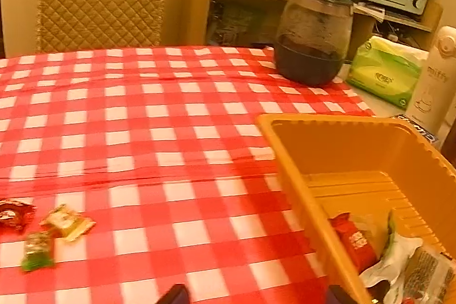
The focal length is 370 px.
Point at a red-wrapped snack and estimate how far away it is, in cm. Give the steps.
Position in the image: (355, 240)
Edges: (339, 214), (369, 266)
Size in pixels = √((369 − 339)² + (266 − 214)²) = 60 px
True size ≈ 5.4 cm
Distance = focal length × true size / size in pixels = 370 × 5.4 / 60 = 33.3 cm
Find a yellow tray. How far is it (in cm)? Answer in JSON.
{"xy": [336, 163], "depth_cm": 43.5}
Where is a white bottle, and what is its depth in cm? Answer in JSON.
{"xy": [444, 69], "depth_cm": 50.5}
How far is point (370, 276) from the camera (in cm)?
30.1
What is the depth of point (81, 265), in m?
0.282
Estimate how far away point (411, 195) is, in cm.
42.6
